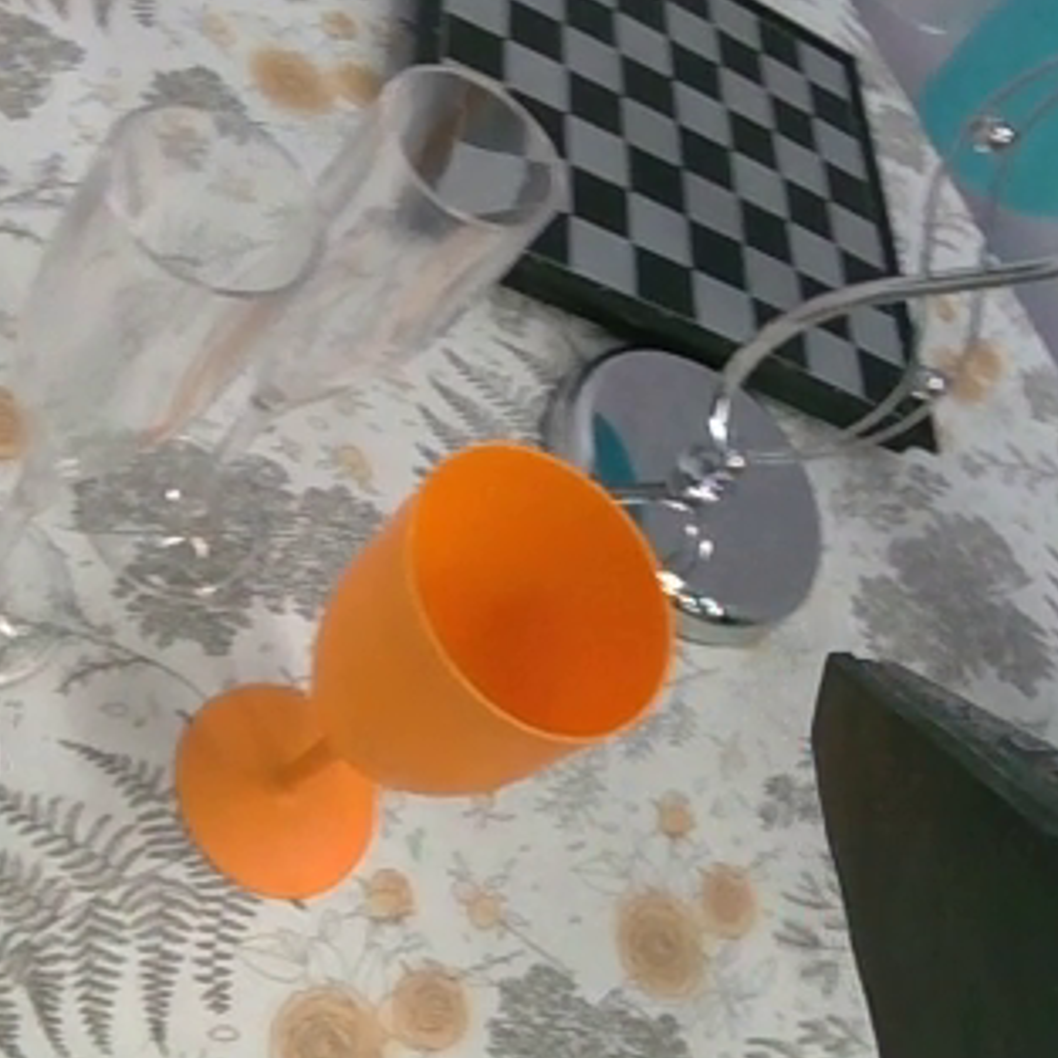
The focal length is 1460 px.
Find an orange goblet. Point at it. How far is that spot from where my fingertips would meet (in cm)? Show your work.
Where the fingertips would meet: at (404, 692), depth ≈ 14.9 cm
Orange goblet: at (495, 627), depth ≈ 42.7 cm
Forward = object depth − fingertip depth = 42.7 − 14.9 = 27.8 cm
Right of the fingertips ≈ 2.2 cm
Down from the fingertips ≈ 1.6 cm
Distance = √(forward² + right² + down²) = √(27.8² + 2.2² + 1.6²) = 27.9 cm
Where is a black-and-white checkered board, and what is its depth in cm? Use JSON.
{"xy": [691, 96], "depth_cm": 79.9}
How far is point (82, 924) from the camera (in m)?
0.440
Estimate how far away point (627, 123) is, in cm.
75.2
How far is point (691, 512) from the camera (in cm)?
64.5
